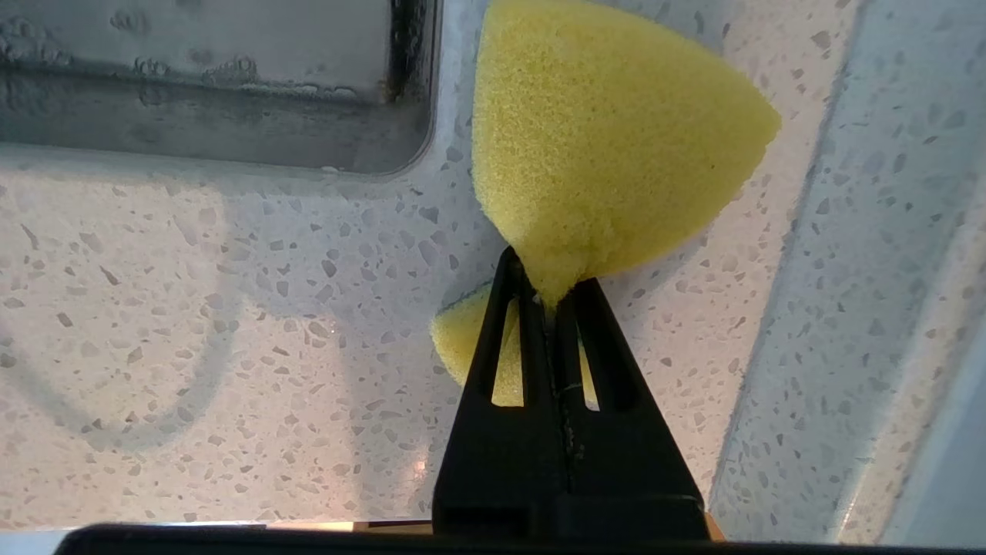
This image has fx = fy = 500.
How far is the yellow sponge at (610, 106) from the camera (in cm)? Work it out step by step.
Actual size ≈ 5.7 cm
Edge pixels: (477, 194), (701, 47)
Size in pixels = √((701 - 477)² + (194 - 47)²) = 268 px
Depth = focal length × actual size / size in pixels = 500 × 5.7 / 268 = 10.6 cm
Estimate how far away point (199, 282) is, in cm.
13.3
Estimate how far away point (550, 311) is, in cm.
11.2
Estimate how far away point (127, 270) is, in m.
0.129
